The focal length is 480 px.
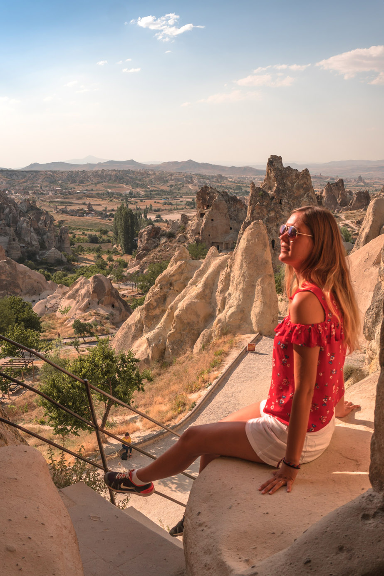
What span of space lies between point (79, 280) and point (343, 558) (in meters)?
36.9

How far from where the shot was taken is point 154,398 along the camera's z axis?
50.2 ft

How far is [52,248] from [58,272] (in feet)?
29.6

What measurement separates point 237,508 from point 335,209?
6263 cm

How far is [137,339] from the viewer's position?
22.3 m

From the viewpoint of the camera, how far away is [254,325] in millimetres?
16605

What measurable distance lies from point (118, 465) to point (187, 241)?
99.6 ft

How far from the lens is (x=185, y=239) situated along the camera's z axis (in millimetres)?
41575

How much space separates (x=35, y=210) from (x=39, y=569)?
6728 centimetres

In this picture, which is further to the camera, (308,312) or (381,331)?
(308,312)

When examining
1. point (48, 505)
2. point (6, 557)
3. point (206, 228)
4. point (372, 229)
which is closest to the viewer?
point (6, 557)

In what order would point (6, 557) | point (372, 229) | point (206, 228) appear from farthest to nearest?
point (206, 228) > point (372, 229) > point (6, 557)

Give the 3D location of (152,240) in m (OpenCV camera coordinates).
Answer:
(-4.03, -4.87, 49.71)

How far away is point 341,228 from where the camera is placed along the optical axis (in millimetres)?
42326

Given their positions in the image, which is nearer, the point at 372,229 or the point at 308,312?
the point at 308,312

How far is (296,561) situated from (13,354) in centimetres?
2093

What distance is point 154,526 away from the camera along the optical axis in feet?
12.8

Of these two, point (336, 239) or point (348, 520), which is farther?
point (336, 239)

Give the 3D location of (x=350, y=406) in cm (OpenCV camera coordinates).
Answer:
(126, 94, 380)

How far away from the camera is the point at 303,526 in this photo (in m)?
2.36

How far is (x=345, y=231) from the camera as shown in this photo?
129ft

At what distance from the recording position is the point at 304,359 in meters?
2.53

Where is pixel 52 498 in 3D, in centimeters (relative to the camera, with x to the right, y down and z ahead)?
(-83, 126, 291)
